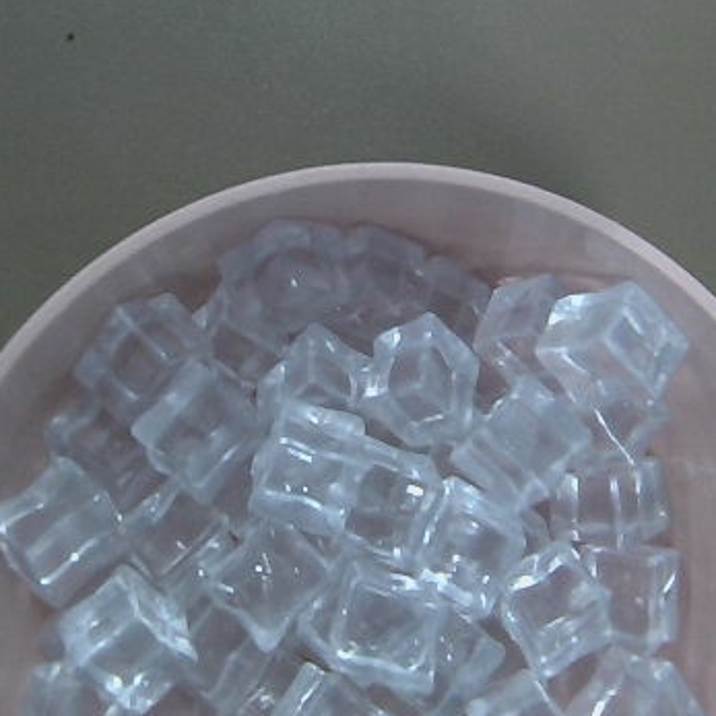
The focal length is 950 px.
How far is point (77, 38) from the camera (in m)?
0.291
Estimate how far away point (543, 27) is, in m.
0.300
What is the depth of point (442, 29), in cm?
29.8
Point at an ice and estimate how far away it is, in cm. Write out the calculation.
Position in the image: (54, 529)
Edge pixels: (25, 492), (95, 572)
Apparent span = sqrt((95 - 25)^2 + (572 - 492)^2) = 106 px
True span: about 2.6 cm
Distance = focal length * true span / apparent span = 950 * 2.6 / 106 = 23.3 cm
